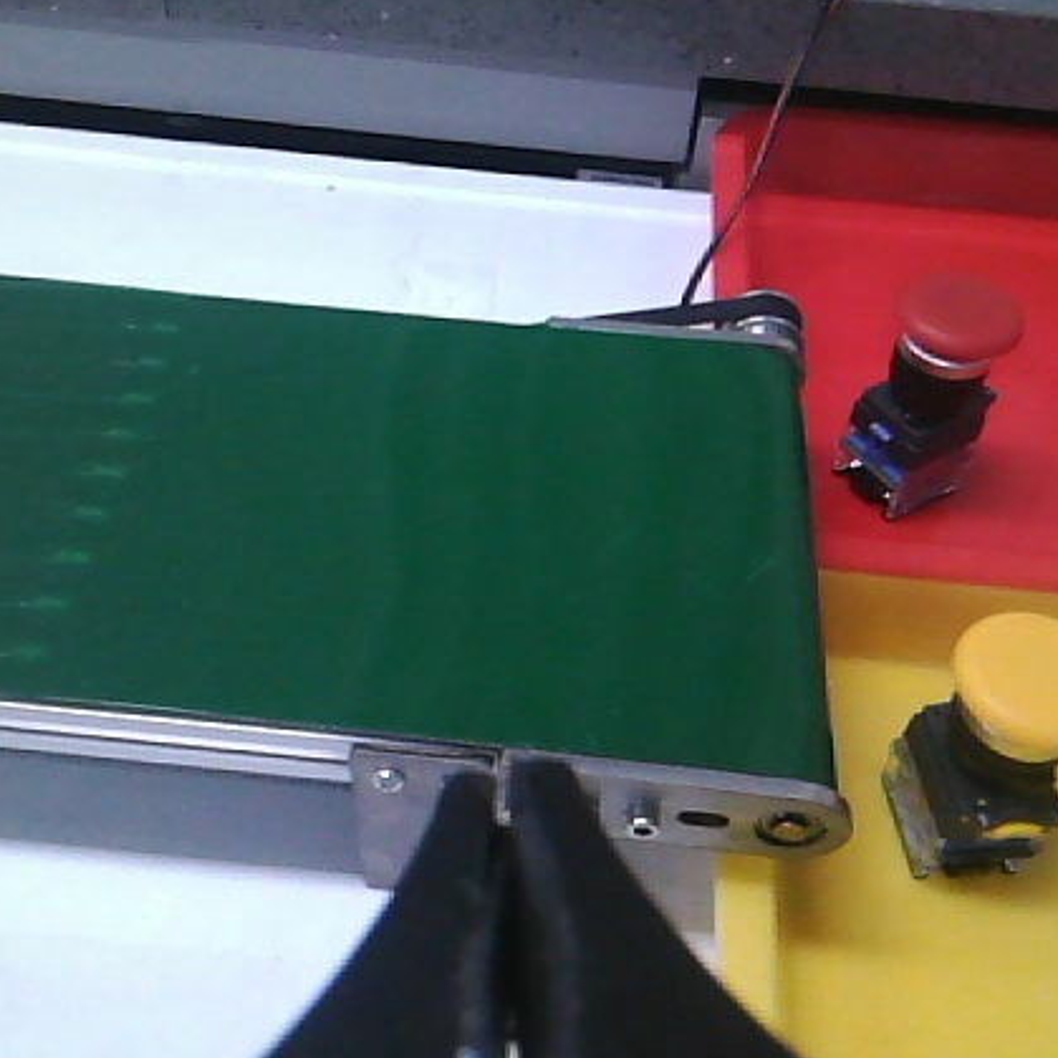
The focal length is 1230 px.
Which side, right or left, should the arm veer to avoid clipping the red button seen at (963, 316)?
1. left 2. right
1.
When handing tools across in bottom-to-top image order, which of the yellow button seen at (1036, 683) or the red button seen at (963, 316) passes over last?
1. the yellow button 2. the red button
2.
In an upside-down mirrored copy of this picture, flipped only top to bottom, which half holds the yellow button seen at (1036, 683): right or left?
1. right 2. left
1.
Would the centre of the photo get closer to the red button seen at (963, 316) if the red button seen at (963, 316) were nudged slightly leftward?
1. yes 2. no
1.
To tow the yellow button seen at (1036, 683) toward the nearer side edge of the picture, do you pull it right?
1. no 2. yes
2.
